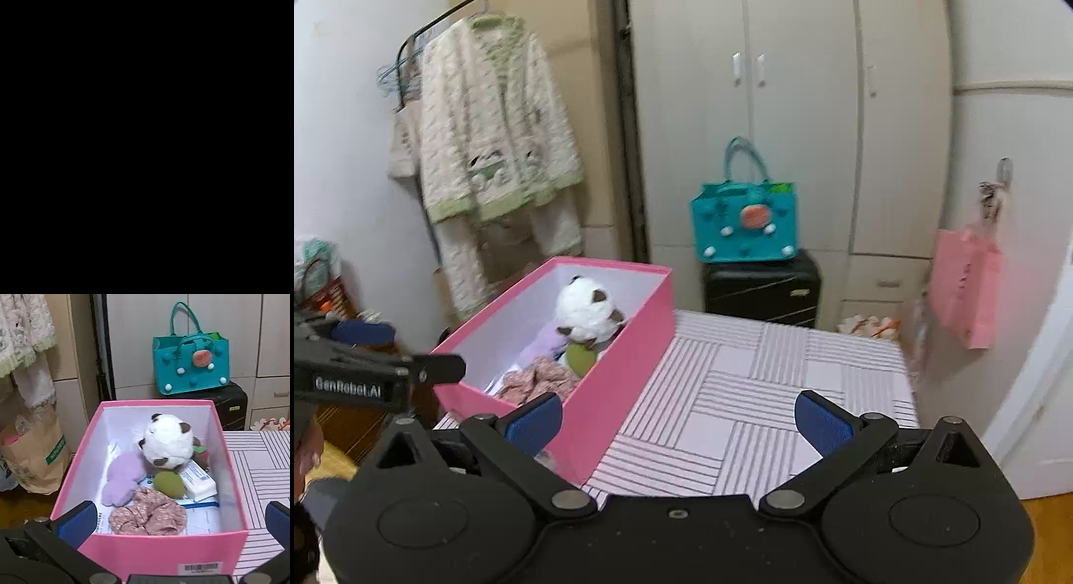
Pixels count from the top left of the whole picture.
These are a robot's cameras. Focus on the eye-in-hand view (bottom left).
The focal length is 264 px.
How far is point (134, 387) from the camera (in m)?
1.17
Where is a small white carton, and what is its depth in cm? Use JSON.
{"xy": [199, 484], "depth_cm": 39.8}
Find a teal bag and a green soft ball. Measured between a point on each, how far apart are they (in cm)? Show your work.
Teal bag: pixel (190, 365), depth ≈ 98.9 cm
Green soft ball: pixel (169, 484), depth ≈ 39.2 cm
Gap across the image ≈ 36.3 cm
Depth gap = 98.9 − 39.2 = 59.7 cm
Distance = √(gap across the image² + depth gap²) = √(36.3² + 59.7²) = 69.9 cm
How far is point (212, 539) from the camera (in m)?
0.24
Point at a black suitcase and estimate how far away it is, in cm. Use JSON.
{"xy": [232, 404], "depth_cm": 107.2}
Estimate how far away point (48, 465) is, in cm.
105.7
